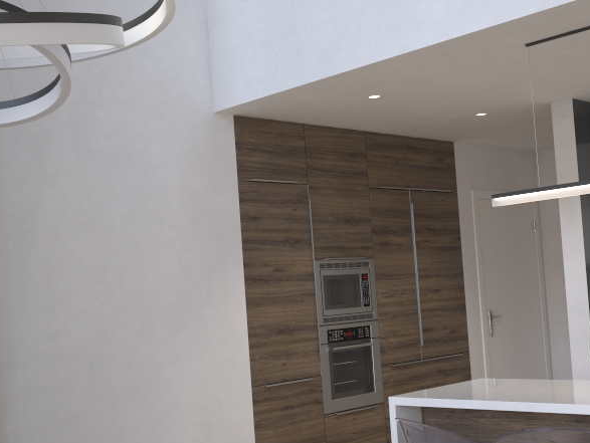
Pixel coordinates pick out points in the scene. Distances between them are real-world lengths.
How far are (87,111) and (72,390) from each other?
1.46 metres

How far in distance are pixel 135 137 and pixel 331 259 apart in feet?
5.35

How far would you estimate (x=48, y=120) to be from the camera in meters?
4.58

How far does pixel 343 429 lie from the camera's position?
581cm

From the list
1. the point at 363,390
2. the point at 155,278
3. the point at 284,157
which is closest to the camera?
the point at 155,278

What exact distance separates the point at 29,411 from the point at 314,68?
7.41 ft

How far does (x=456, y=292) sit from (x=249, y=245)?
211cm

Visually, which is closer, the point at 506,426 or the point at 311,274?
the point at 506,426

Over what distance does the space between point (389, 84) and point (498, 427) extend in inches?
76.7

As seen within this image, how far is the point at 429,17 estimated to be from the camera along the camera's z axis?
420cm

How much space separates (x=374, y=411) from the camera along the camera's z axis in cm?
604

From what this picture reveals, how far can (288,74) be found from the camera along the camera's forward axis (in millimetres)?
4881

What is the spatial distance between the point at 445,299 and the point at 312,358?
150 cm

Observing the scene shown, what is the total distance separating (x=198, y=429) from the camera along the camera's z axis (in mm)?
5006

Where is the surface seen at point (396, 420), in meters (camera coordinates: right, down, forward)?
(0.48, 0.93, 4.13)

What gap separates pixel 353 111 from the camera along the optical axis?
5.57 m

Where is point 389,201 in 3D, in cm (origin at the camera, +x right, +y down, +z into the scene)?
(68, -14, 639)

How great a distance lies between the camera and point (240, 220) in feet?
17.7

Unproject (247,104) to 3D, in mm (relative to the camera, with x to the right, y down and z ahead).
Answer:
(-272, -672, 5204)

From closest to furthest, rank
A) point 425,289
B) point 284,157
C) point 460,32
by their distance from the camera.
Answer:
point 460,32 < point 284,157 < point 425,289

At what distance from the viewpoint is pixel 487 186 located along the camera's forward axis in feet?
23.9

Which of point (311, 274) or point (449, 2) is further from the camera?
point (311, 274)

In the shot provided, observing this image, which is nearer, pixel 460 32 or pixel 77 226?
pixel 460 32
